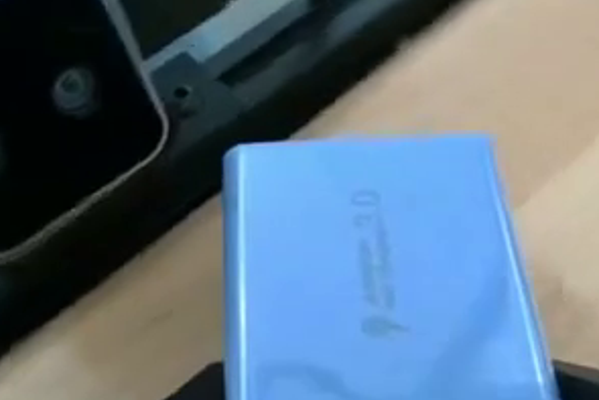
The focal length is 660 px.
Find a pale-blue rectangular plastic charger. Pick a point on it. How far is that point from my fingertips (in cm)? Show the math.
Where the fingertips would meet: pixel (396, 395), depth ≈ 10.9 cm
Pale-blue rectangular plastic charger: pixel (386, 313), depth ≈ 9.1 cm
Forward = object depth - fingertip depth = 9.1 - 10.9 = -1.8 cm
Right of the fingertips ≈ -0.3 cm
Down from the fingertips ≈ -1.4 cm
Distance = sqrt(forward^2 + right^2 + down^2) = sqrt((-1.8)^2 + (-0.3)^2 + (-1.4)^2) = 2.3 cm
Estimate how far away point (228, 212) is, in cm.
10.1
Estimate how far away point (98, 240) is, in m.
0.133
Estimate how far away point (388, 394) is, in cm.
8.6
